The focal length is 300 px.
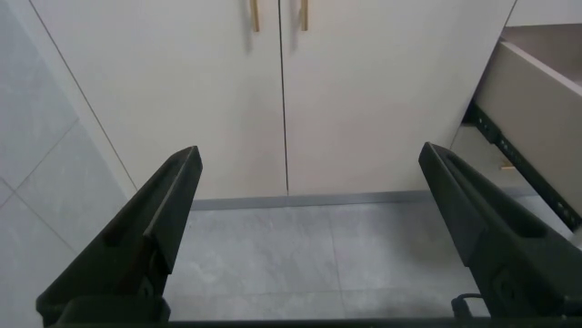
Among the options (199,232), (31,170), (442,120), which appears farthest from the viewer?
(199,232)

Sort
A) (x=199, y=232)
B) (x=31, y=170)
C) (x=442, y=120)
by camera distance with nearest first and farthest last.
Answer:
(x=31, y=170) → (x=442, y=120) → (x=199, y=232)

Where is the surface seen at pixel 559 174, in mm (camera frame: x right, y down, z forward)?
(425, 14, 453)

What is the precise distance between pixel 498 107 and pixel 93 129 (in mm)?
839

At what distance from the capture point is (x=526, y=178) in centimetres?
51.6

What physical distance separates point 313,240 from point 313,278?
0.111m

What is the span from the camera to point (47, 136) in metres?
0.508

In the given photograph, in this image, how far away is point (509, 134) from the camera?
551mm

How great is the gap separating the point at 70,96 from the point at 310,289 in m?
0.695

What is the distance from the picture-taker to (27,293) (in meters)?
0.455

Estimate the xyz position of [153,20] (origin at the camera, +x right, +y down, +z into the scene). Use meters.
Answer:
(-0.229, -0.241, 0.481)

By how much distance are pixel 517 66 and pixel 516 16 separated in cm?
8.7

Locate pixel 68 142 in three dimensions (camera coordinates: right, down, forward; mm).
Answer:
(-433, -44, 559)

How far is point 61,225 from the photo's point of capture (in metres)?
0.528

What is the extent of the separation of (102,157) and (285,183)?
1.447 ft

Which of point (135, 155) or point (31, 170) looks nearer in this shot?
point (31, 170)

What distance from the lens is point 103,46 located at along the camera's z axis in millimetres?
502

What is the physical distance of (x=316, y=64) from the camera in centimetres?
55.5

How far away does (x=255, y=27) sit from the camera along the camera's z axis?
48.6 centimetres

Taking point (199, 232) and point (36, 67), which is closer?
point (36, 67)

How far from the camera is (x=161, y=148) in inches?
26.22

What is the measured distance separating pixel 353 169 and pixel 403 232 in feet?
0.912

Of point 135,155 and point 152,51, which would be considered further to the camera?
point 135,155
